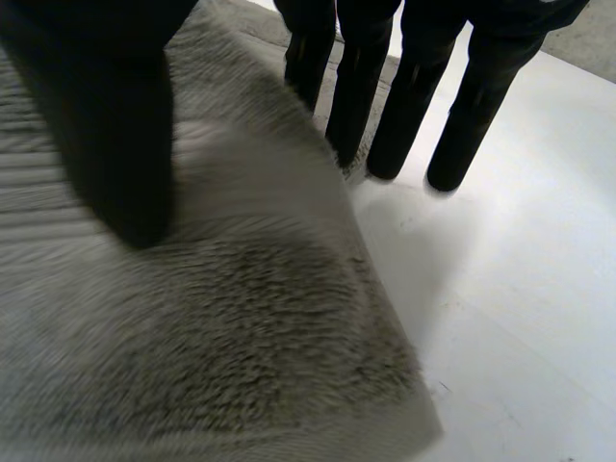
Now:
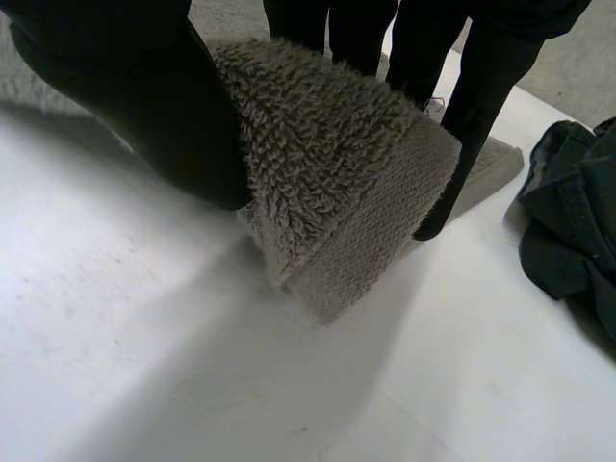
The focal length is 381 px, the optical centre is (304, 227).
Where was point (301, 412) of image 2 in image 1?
[558, 439]
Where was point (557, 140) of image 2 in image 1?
out of view
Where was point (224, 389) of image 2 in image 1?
[477, 408]
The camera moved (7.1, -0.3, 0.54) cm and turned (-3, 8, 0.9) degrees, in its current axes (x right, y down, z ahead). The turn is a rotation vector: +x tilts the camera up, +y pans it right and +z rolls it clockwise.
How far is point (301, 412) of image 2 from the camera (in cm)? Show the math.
In image 1: (558, 439)
Lens distortion: small
Without the rotation = (558, 439) rotated by (3, -8, -0.9) degrees = (485, 396)
Shift in x = 485 - 301 = 184 px
Pixels from centre = 485 - 304 = 181 px
Depth = (focal length × move right - pixels from centre × move ahead) / shift = (381 × 7.1 - 181 × 0.54) / 184 = (2705.1 - 97.74) / 184 = 2607.36 / 184 = 14.2 cm
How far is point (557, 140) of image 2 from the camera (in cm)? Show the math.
In image 1: out of view, so can't triangulate
Depth ≈ 33.0 cm
